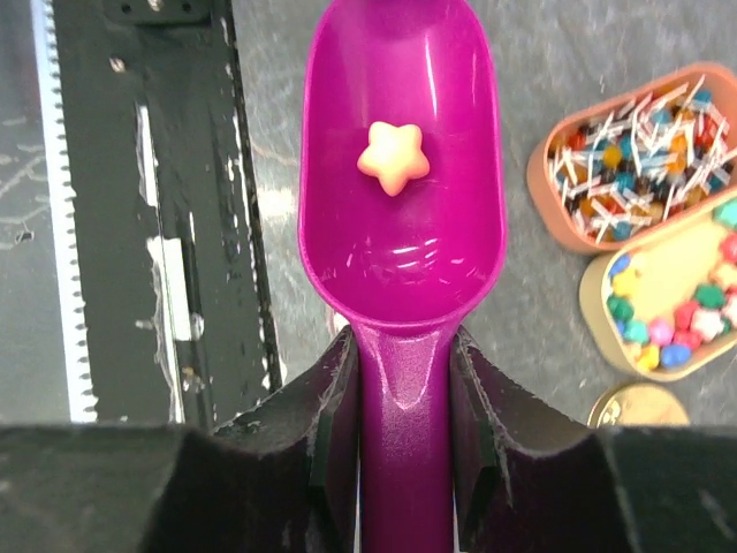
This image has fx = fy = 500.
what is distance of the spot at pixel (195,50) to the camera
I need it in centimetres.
37.3 cm
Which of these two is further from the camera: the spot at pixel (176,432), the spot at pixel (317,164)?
The spot at pixel (317,164)
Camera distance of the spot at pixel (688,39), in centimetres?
41.5 cm
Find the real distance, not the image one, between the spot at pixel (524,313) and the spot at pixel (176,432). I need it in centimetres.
36.7 cm
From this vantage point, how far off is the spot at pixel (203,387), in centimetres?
35.0 cm
